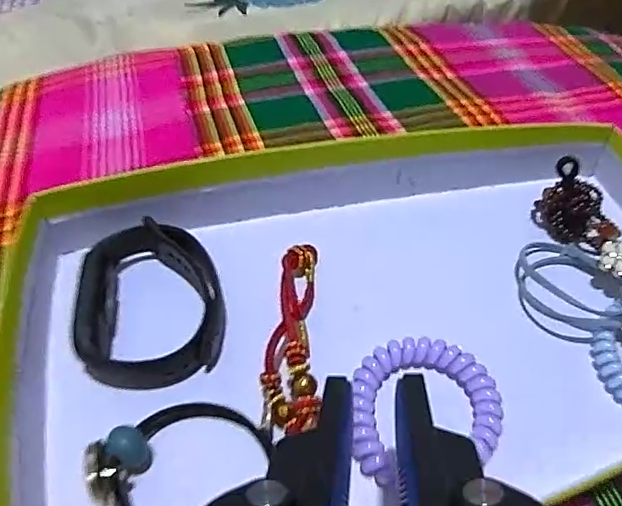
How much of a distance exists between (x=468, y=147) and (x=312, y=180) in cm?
7.2

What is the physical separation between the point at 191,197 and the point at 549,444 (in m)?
0.16

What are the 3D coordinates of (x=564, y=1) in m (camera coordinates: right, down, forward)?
(0.419, -0.433, 0.735)

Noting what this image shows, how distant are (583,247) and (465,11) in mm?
520

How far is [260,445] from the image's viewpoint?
0.506ft

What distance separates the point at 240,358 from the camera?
0.582 feet

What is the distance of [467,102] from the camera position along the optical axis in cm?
29.7

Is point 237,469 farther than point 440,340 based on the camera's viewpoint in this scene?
No

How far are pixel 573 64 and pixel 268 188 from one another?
0.28m

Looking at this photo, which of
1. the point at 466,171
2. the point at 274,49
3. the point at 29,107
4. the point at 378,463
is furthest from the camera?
the point at 274,49

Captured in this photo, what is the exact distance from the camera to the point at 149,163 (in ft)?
0.83

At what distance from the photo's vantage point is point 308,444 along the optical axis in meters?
0.10

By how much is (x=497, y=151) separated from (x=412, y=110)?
7.4 centimetres

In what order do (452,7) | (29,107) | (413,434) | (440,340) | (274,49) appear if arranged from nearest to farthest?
(413,434) < (440,340) < (29,107) < (274,49) < (452,7)

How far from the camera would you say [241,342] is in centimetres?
18.1

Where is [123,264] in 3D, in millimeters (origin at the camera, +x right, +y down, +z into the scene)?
(-77, 5, 204)

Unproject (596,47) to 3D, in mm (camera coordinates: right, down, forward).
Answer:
(237, -177, 370)

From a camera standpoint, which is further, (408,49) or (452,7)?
(452,7)

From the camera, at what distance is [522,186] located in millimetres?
241

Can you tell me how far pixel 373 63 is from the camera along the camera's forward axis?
12.75 inches

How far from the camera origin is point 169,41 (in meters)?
0.49

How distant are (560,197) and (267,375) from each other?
0.15 metres

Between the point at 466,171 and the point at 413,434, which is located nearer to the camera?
the point at 413,434
